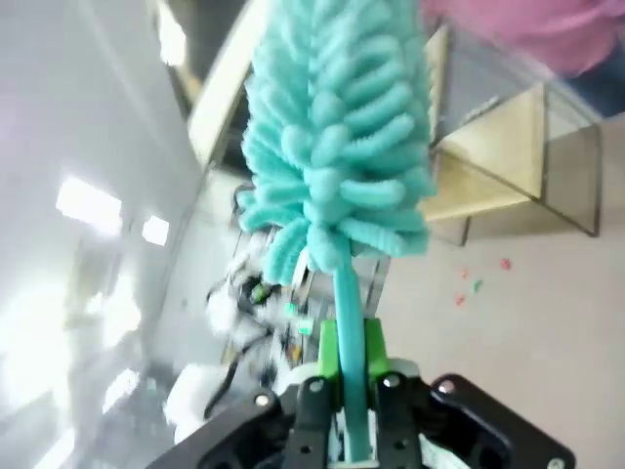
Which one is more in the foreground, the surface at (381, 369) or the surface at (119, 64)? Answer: The surface at (381, 369).
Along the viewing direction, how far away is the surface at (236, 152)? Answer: 5.61m.
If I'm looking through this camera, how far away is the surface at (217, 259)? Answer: 5.65m.
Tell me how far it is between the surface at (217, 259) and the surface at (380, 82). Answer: 5.73m.
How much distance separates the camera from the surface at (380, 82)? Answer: 0.11m.
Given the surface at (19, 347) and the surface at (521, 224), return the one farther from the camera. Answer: The surface at (19, 347).
